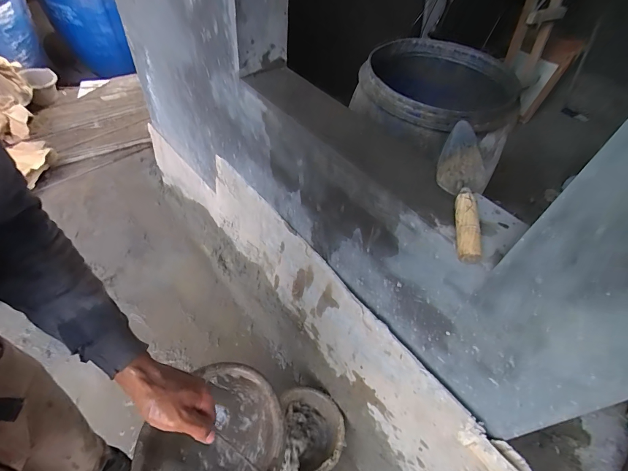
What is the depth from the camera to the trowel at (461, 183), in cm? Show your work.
Edge pixels: (461, 120), (461, 260)
Physical size parallel to the image plane ~ 24.8 cm
Apparent size = 260 - 120 = 140 px
Focal length ~ 330 px
Distance = focal length * physical size / apparent size = 330 * 24.8 / 140 = 58.5 cm
